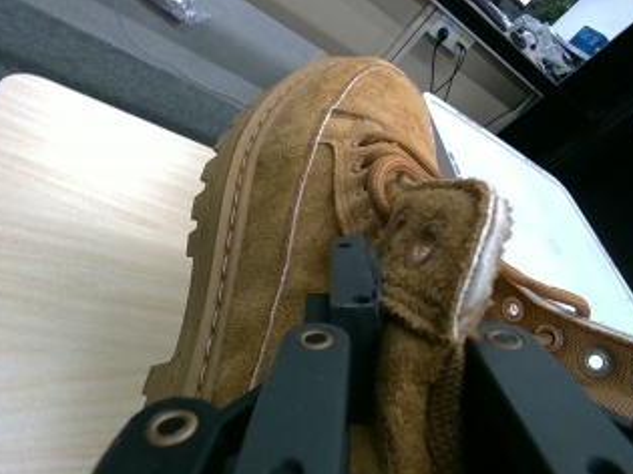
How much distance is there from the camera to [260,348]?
122 mm

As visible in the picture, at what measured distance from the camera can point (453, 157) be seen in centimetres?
30.8

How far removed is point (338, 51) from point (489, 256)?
1.585 m

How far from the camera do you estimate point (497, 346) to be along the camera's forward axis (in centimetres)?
6.8

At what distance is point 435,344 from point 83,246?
0.946 ft

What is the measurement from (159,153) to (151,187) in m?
0.042

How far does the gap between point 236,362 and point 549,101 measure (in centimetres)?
128.9

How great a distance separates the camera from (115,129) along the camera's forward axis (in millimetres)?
377

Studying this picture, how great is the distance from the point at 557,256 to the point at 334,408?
0.325 meters

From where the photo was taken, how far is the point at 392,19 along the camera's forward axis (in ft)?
4.706

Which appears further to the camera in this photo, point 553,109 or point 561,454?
point 553,109

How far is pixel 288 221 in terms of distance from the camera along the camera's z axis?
0.143 metres

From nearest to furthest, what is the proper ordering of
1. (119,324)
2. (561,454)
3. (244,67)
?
(561,454) → (119,324) → (244,67)

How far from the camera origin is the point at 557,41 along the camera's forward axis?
164.4 centimetres

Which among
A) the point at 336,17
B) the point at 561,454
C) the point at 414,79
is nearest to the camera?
the point at 561,454

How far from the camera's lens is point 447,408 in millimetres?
72

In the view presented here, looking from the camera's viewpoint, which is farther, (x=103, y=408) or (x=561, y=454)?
(x=103, y=408)

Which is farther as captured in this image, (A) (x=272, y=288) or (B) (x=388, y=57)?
(B) (x=388, y=57)

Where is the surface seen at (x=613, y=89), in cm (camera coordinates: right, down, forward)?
(80.4, -40.0, 111.7)

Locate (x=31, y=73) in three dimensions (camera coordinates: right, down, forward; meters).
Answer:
(-0.727, -0.419, 1.164)

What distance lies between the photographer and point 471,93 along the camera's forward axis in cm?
159.6

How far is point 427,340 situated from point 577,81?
1.379 metres

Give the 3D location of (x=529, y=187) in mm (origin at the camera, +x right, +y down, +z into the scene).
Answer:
(191, -44, 377)
